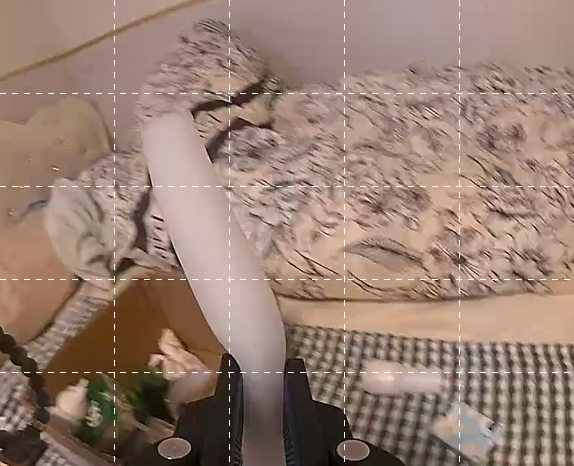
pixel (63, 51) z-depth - 1645 millimeters
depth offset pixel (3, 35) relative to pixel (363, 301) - 706 millimeters
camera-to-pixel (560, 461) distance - 324 millimeters
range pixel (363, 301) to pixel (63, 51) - 1821 millimeters
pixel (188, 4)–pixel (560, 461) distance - 1592 millimeters
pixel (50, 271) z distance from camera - 821 millimeters
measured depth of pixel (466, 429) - 389 millimeters
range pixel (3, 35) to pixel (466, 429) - 2025 millimeters
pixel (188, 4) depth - 1320 millimeters
